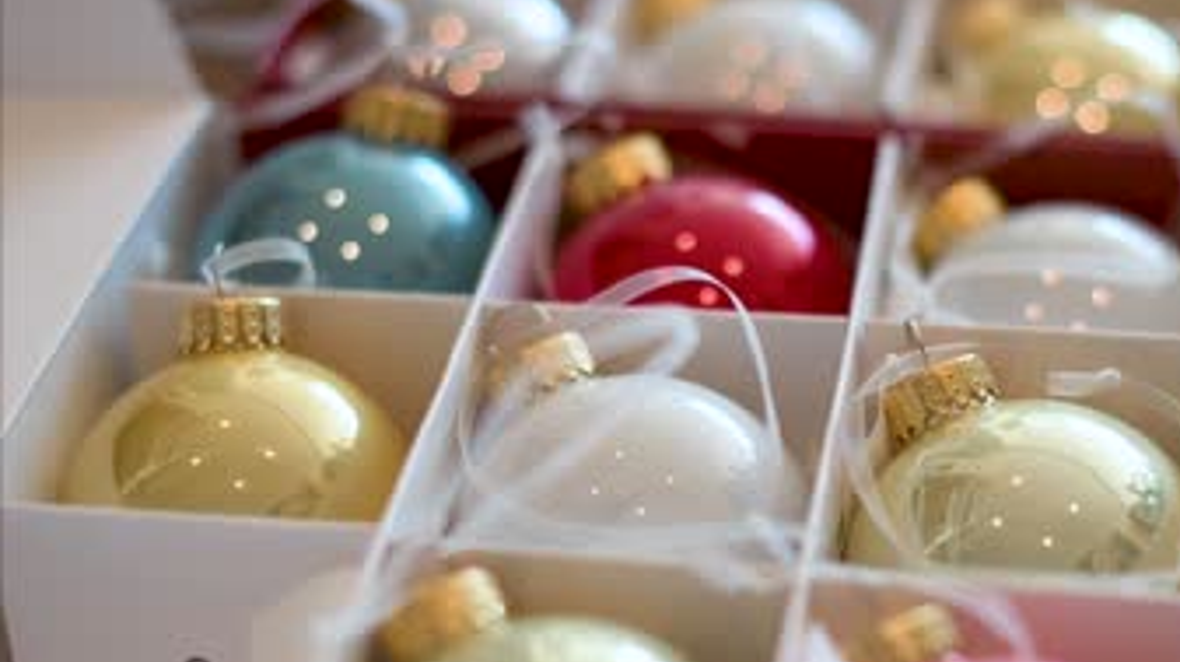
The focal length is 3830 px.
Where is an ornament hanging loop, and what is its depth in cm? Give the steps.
Position in the image: (257, 257)
Opposite edges: (201, 267), (309, 260)
Size in the image = √((309 − 201)² + (267 − 260)²) = 108 px
Physical size ≈ 2.1 cm
Depth = focal length × physical size / size in the image = 3830 × 2.1 / 108 = 74.5 cm
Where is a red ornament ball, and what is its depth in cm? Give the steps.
Position in the image: (695, 236)
Opposite edges: (572, 204), (852, 271)
Size in the image = √((852 − 572)² + (271 − 204)²) = 288 px
Physical size ≈ 5.6 cm
Depth = focal length × physical size / size in the image = 3830 × 5.6 / 288 = 74.5 cm
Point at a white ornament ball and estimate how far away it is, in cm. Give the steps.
Position in the image: (628, 460)
Opposite edges: (477, 471), (789, 457)
Size in the image = √((789 − 477)² + (471 − 457)²) = 312 px
Physical size ≈ 5.5 cm
Depth = focal length × physical size / size in the image = 3830 × 5.5 / 312 = 67.5 cm
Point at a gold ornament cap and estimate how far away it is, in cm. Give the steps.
Position in the image: (439, 618)
Opposite edges: (383, 653), (495, 583)
Size in the image = √((495 − 383)² + (653 − 583)²) = 132 px
Physical size ≈ 2.2 cm
Depth = focal length × physical size / size in the image = 3830 × 2.2 / 132 = 63.8 cm
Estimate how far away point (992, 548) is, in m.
0.665
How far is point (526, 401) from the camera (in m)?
0.699
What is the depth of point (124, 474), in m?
0.687
